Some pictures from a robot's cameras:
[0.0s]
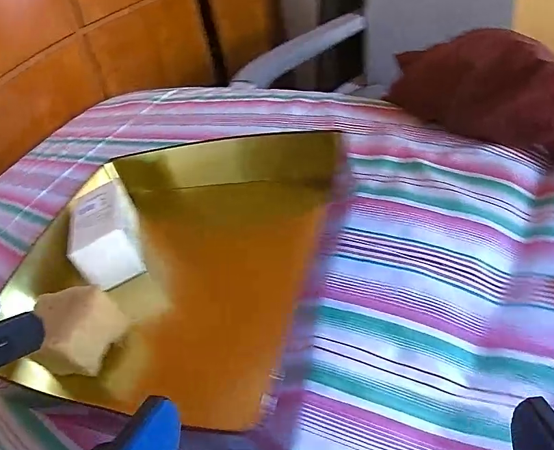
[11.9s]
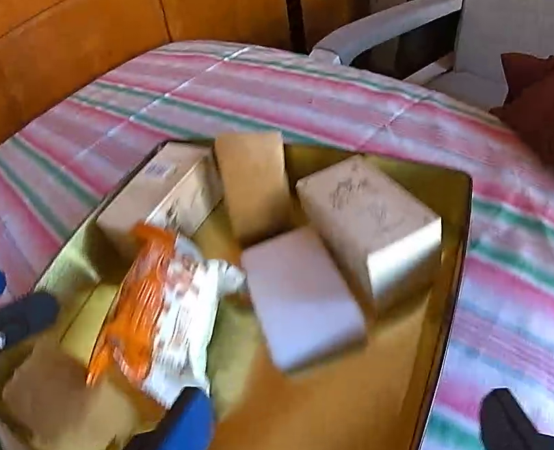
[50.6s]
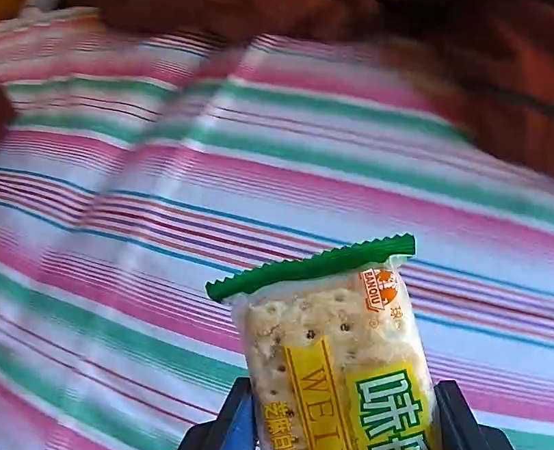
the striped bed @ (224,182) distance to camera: 25.1 centimetres
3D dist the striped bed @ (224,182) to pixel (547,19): 23.3 centimetres
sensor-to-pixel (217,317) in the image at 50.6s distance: 20.7 centimetres
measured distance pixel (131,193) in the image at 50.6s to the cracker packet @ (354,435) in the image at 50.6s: 21.1 centimetres
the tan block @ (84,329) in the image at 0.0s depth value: 26.8 centimetres
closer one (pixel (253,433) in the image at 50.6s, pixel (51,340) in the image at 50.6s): pixel (253,433) in the image at 50.6s
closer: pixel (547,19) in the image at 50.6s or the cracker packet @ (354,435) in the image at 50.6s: the cracker packet @ (354,435) in the image at 50.6s
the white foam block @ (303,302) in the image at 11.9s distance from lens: 25.0 centimetres
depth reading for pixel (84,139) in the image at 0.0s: 69.7 centimetres
